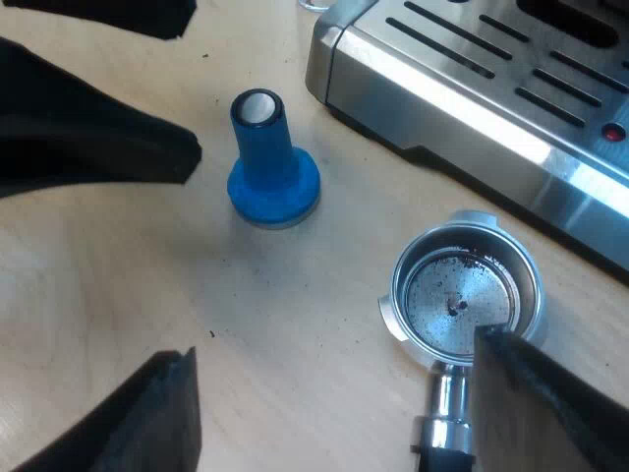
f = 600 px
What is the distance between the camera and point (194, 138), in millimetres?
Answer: 216 millimetres.
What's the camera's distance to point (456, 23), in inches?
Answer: 12.4 inches.
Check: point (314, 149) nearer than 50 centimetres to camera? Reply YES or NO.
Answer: YES.
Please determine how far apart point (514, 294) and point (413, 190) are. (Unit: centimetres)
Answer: 10.5 centimetres.
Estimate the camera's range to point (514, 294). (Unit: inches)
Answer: 9.8 inches.
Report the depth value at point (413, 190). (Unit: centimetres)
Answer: 33.5 centimetres.
